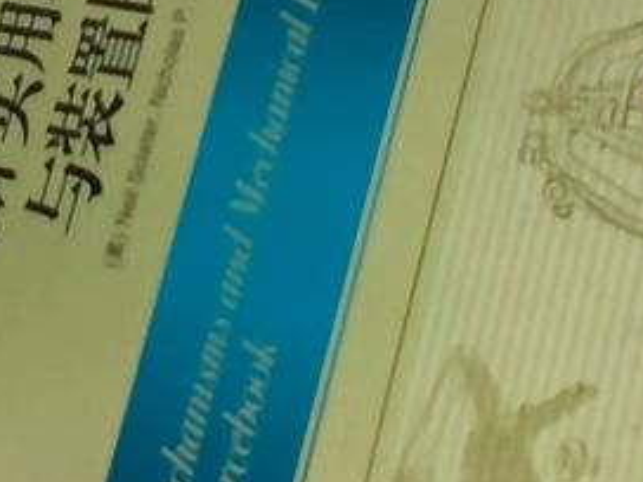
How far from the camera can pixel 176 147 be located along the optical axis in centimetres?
34.3

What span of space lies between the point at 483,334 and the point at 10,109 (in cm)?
12.9

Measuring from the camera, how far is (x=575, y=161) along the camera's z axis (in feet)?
1.070

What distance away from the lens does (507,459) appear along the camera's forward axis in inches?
12.33

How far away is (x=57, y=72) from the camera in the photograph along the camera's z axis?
0.353 metres

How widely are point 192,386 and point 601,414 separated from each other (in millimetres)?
90

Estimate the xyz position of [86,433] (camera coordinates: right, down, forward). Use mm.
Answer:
(-54, 45, 330)

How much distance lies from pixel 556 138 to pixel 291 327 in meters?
0.073

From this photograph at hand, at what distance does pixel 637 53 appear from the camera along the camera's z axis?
329mm

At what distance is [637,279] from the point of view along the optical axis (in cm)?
31.7

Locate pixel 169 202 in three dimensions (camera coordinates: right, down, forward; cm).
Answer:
(-3.6, -0.9, 34.0)

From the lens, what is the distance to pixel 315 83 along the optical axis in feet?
1.120

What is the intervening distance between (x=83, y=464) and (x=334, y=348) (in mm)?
64

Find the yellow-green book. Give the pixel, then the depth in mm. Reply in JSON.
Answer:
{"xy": [204, 235], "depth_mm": 337}

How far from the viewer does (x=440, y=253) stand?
326mm
